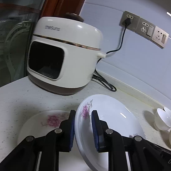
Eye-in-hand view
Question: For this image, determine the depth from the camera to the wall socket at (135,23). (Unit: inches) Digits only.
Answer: 13.7

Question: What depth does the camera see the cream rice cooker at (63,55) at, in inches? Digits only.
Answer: 8.1

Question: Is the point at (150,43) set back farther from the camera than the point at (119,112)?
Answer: yes

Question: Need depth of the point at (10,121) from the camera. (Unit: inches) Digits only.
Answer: 5.8

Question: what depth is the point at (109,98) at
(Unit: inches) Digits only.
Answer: 7.0

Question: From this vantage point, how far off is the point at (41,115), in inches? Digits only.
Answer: 7.7

